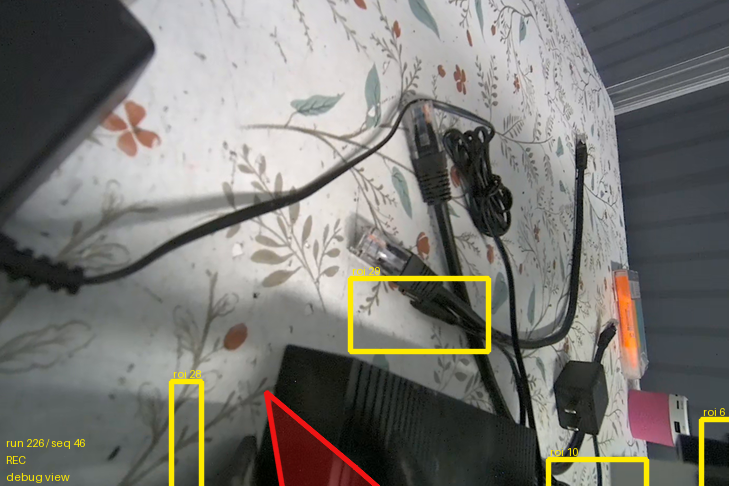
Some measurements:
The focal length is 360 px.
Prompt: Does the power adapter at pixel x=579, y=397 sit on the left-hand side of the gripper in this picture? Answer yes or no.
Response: No.

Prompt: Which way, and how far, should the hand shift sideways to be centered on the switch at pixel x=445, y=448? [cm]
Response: Right 4cm.

